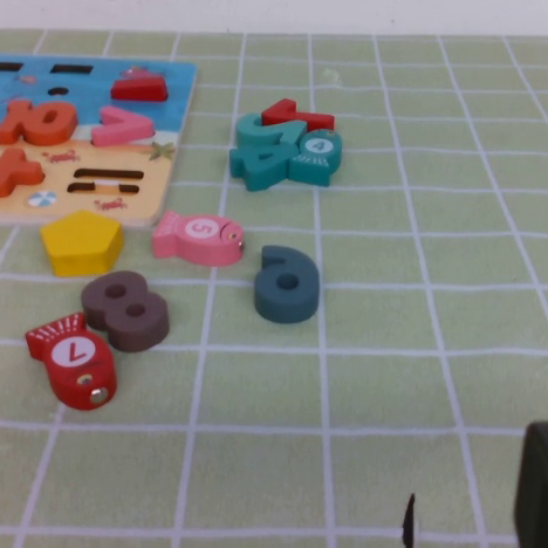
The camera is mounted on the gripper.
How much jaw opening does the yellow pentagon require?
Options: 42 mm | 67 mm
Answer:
42 mm
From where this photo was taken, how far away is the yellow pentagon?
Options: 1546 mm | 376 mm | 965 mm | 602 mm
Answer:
376 mm
